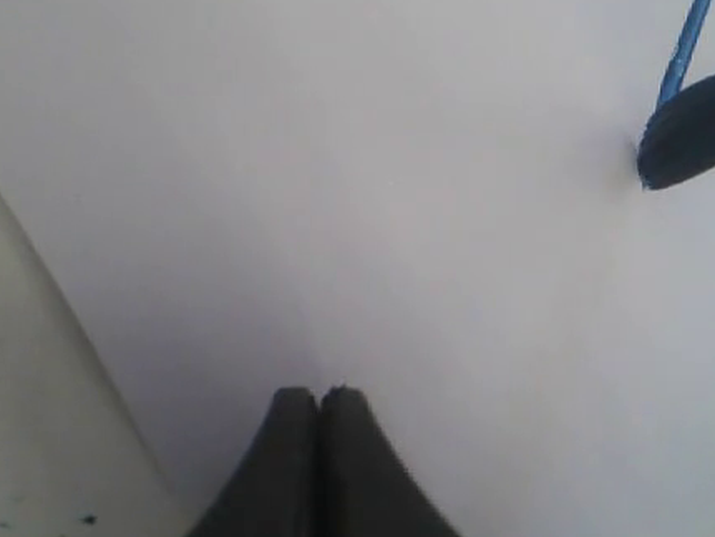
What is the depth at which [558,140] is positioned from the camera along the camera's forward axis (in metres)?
0.185

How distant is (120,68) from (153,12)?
14 millimetres

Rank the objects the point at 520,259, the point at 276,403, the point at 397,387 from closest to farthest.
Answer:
the point at 276,403, the point at 397,387, the point at 520,259

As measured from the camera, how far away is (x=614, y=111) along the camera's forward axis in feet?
0.646

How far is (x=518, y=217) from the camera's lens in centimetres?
17.2

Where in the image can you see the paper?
[277, 120]

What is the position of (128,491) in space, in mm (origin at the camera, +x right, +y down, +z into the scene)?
(-33, 32, 118)

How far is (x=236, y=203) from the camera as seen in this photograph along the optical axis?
14.0 cm

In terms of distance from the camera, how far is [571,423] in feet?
0.532

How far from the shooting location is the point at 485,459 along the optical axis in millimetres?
150

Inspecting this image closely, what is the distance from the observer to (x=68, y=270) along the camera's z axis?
0.401 ft

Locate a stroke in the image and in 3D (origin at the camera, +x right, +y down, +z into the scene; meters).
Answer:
(697, 14), at (0.091, -0.069, 0.225)

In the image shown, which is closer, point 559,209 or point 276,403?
point 276,403

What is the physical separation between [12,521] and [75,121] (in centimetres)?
6.1

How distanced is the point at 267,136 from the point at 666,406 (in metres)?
0.099

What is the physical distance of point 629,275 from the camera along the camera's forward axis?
0.182 meters

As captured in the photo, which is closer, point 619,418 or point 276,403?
point 276,403

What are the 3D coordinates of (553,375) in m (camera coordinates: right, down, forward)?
(0.038, 0.021, 0.163)

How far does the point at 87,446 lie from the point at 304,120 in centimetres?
7.0
